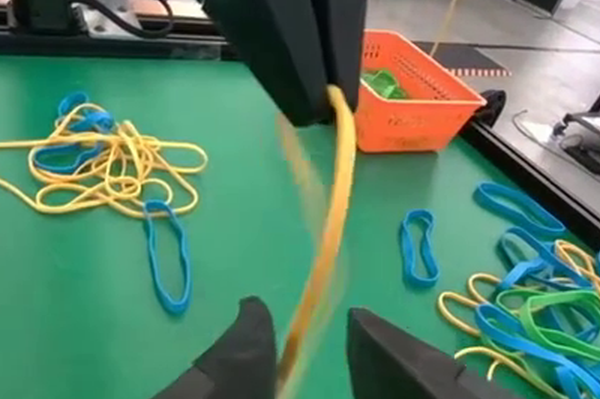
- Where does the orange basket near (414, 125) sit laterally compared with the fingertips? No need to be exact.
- 11 cm right
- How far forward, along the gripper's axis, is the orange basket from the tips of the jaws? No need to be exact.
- 32 cm
